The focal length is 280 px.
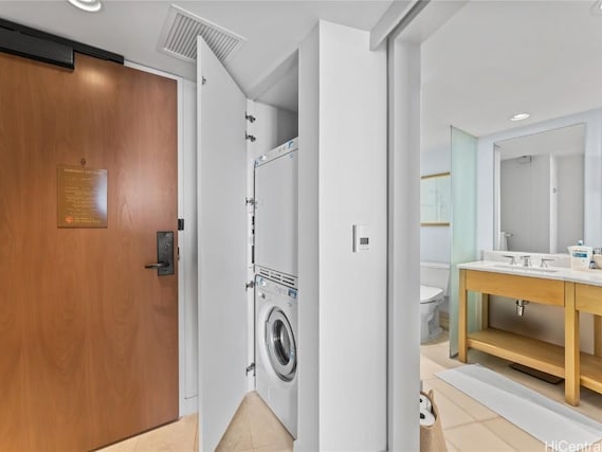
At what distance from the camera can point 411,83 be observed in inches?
53.2

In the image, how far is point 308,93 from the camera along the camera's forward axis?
1327 mm

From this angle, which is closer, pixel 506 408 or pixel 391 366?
pixel 391 366

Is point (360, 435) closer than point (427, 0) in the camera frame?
No

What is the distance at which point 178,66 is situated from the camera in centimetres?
164

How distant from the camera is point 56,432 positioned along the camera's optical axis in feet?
4.53

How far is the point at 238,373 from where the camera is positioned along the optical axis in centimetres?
182

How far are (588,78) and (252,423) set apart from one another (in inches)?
116

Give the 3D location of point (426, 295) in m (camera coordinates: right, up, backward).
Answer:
(1.26, -0.70, -2.88)

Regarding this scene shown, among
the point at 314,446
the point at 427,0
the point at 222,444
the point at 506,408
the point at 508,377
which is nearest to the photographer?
the point at 427,0

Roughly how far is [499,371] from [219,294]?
2427 mm

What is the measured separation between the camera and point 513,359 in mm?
2300

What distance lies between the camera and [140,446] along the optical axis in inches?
59.9

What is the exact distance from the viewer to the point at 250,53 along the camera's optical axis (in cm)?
150

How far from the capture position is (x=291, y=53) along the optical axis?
4.83 feet

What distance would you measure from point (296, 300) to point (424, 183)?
2887mm

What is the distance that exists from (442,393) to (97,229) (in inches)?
98.1

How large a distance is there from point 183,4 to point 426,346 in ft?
10.7

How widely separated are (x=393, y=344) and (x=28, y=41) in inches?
87.4

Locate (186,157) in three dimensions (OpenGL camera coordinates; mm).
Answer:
(-729, 438, -1772)

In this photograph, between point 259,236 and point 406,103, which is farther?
point 259,236

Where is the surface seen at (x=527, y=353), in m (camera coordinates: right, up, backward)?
(1.78, -1.00, -2.28)

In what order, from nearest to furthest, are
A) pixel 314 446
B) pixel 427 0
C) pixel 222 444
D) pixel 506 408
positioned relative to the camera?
pixel 427 0
pixel 314 446
pixel 222 444
pixel 506 408
